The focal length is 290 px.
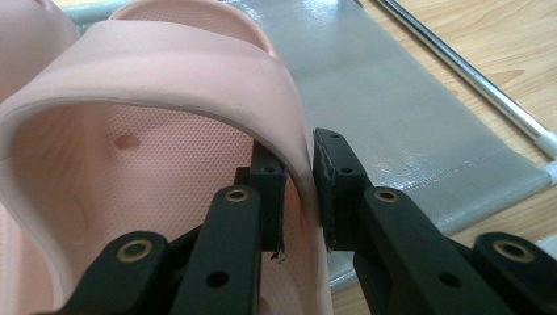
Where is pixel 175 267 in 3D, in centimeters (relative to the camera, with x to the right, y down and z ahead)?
(-2.3, 2.5, 6.4)

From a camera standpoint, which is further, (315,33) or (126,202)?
(315,33)

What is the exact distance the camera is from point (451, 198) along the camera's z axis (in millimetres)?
152

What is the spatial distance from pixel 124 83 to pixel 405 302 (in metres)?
0.079

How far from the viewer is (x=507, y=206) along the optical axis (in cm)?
15.3

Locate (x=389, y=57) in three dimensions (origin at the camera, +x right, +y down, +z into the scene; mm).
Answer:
(86, -78, 221)

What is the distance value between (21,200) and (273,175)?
0.259 ft

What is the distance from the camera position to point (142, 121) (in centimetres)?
14.9

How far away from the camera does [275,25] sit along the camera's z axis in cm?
24.3

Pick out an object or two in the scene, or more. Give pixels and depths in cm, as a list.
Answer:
- pink slipper (150, 72): 7.5 cm

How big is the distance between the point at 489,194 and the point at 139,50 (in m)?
0.177

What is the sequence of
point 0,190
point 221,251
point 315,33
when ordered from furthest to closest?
point 315,33, point 0,190, point 221,251

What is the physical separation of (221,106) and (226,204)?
1.01 inches

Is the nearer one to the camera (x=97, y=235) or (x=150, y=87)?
(x=150, y=87)

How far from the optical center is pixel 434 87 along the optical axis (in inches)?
7.96

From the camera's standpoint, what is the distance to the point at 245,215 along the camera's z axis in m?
0.067

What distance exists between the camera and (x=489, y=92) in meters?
0.199

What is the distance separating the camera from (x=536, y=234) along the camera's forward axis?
14.5cm
